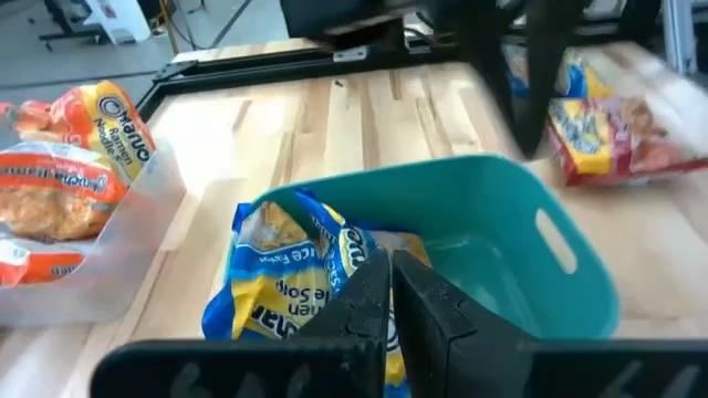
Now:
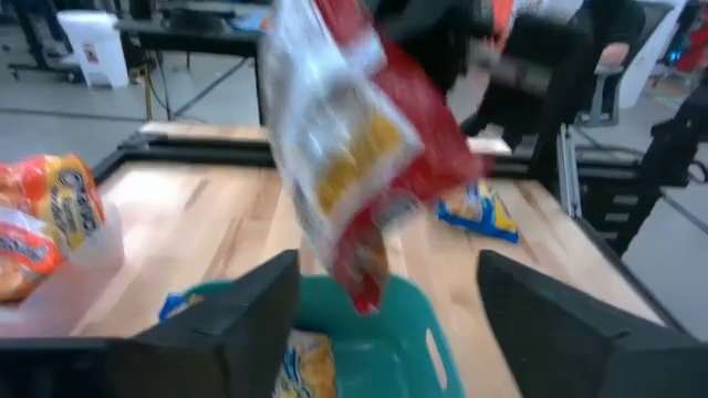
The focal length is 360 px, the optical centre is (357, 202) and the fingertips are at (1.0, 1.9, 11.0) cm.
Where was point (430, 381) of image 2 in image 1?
[548, 268]
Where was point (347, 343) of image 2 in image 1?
[439, 241]
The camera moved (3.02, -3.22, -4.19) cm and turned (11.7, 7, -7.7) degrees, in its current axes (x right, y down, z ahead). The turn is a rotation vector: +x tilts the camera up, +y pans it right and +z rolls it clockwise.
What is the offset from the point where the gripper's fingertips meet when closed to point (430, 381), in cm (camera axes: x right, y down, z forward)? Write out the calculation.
In image 1: (548, 268)
Lens distortion: small
Without the rotation = (548, 268) rotated by (-11.7, -7, 7.7) degrees = (490, 365)
Disparity in x = 490 - 430 = 60 px
Pixels from centre = 490 - 357 = 133 px
Depth = (focal length * move right - pixels from centre * move ahead) / disparity = (360 * 3.02 - 133 * (-4.19)) / 60 = (1087.2 - (-557.27)) / 60 = 1644.47 / 60 = 27.4 cm
Right of the camera ~ 5.7 cm
Down from the camera ~ 13.8 cm
From the fingertips = (right, down, depth) - fingertips = (5.7, 13.8, 27.4) - (1.0, 1.9, 11.0) = (4.7, 11.9, 16.4) cm
Between the fingers? no
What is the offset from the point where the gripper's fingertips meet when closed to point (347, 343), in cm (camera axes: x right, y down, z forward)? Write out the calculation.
In image 1: (439, 241)
Lens distortion: small
Without the rotation = (439, 241) rotated by (-11.7, -7, 7.7) degrees = (385, 325)
Disparity in x = 385 - 347 = 38 px
Pixels from centre = 385 - 357 = 28 px
Depth = (focal length * move right - pixels from centre * move ahead) / disparity = (360 * 3.02 - 28 * (-4.19)) / 38 = (1087.2 - (-117.32)) / 38 = 1204.52 / 38 = 31.7 cm
Right of the camera = (x - centre x) * depth / focal length = (347 - 357) * 31.7 / 360 = -0.9 cm
Down from the camera = (y - centre y) * depth / focal length = (343 - 202) * 31.7 / 360 = 12.4 cm
From the fingertips = (right, down, depth) - fingertips = (-0.9, 12.4, 31.7) - (1.0, 1.9, 11.0) = (-1.9, 10.5, 20.7) cm
Between the fingers? no
